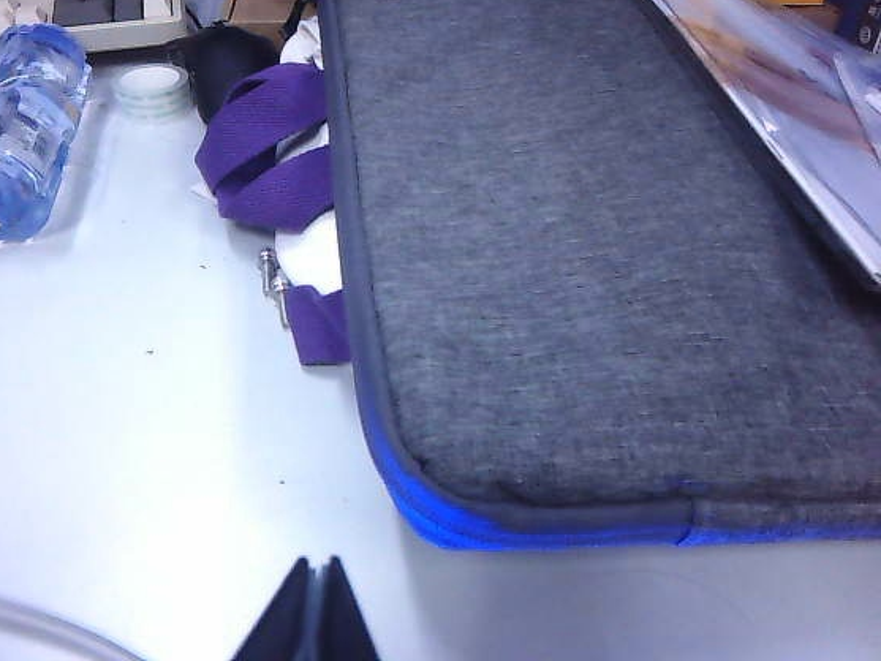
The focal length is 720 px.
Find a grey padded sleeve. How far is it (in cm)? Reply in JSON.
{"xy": [581, 204], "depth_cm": 25.3}
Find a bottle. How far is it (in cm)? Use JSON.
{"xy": [8, 133], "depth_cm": 33.0}
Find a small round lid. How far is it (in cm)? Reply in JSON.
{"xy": [155, 89], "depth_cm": 44.2}
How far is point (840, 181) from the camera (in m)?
0.248
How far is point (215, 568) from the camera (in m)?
0.221
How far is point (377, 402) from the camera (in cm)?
18.9
